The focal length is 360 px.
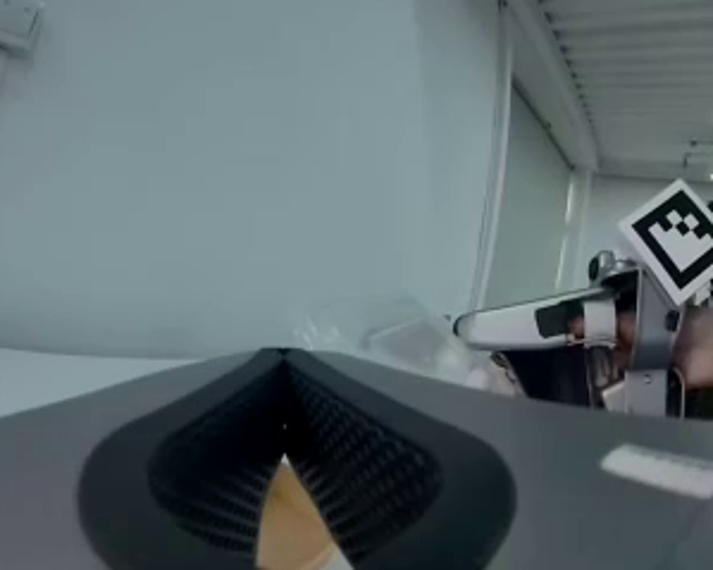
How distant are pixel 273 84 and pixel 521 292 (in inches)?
121.90

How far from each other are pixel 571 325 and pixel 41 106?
72.1 cm

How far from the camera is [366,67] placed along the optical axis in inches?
36.33

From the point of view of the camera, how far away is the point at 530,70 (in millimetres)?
2401

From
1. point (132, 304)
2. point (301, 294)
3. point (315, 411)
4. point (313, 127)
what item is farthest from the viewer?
point (301, 294)

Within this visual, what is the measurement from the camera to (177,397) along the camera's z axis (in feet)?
0.253

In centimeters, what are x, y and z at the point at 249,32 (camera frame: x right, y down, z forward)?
(-21.9, -53.8, 61.8)

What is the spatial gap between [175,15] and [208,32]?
0.258 feet

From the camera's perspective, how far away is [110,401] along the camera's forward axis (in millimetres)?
69

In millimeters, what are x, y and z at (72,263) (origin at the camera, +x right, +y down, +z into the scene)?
(-481, -8, 510)

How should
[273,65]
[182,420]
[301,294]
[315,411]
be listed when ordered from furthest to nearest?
[301,294]
[273,65]
[315,411]
[182,420]

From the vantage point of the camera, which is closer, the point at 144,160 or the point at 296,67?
the point at 144,160

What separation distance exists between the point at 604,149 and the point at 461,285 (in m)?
4.469

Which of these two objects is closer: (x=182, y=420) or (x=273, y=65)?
(x=182, y=420)

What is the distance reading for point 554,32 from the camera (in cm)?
221.5

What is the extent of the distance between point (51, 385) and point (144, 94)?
0.508 metres

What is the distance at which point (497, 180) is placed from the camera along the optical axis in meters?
1.786

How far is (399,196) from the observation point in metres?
1.184

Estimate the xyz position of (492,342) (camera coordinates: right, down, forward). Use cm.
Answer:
(9.5, 4.2, 26.3)

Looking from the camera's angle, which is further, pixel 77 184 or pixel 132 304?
pixel 132 304

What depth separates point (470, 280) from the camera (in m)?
1.810

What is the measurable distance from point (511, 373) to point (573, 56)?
11.147ft

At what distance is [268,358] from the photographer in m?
0.105
